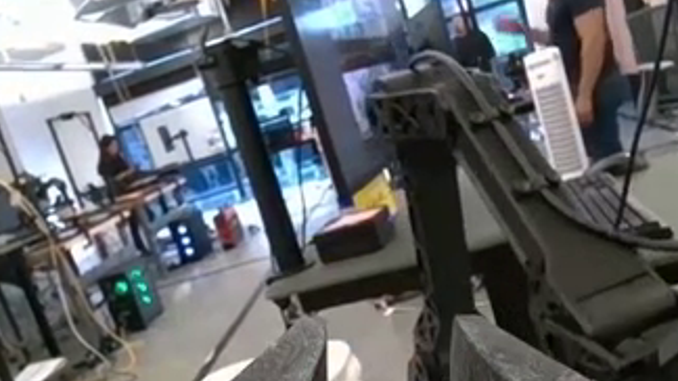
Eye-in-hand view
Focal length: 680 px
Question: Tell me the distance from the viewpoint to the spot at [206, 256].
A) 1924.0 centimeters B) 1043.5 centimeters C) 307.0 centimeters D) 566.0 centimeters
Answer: D)

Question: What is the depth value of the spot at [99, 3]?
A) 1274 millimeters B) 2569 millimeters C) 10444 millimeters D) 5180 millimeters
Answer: D)

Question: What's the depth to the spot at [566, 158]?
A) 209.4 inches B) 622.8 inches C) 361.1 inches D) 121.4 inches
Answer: D)

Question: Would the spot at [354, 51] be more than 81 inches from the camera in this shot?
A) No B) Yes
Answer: A)

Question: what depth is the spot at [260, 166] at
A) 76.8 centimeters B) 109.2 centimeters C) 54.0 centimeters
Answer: B)

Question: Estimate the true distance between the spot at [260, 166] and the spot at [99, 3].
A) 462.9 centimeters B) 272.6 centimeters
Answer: A)

